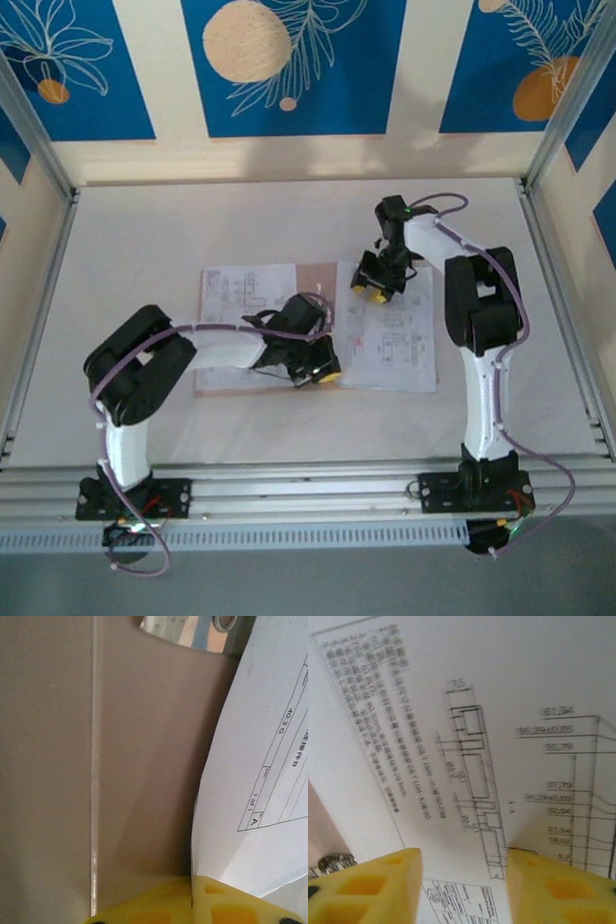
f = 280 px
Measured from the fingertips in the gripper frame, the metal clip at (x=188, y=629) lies 0.1 cm to the left, 7.6 cm up and 1.0 cm back.
